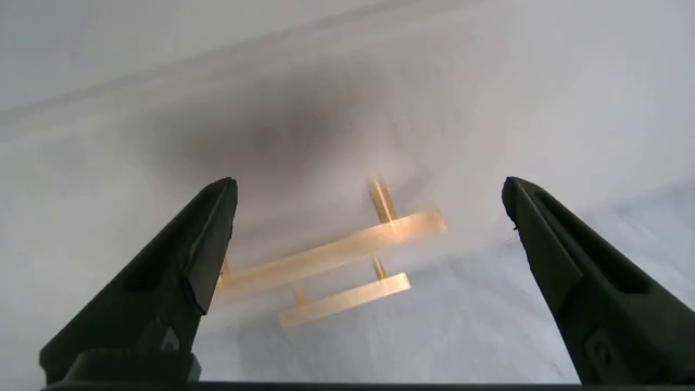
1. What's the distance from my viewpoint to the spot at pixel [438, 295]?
57.5 cm
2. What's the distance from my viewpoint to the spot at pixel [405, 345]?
58.0 cm
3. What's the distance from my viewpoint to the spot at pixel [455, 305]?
57.7 cm
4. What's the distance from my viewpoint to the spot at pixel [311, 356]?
55.9 cm
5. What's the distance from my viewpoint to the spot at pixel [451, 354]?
57.5 cm
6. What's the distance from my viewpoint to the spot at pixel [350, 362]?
57.0 cm
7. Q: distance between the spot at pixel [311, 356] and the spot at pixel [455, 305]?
24.6 cm
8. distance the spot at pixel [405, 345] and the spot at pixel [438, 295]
9.8 cm
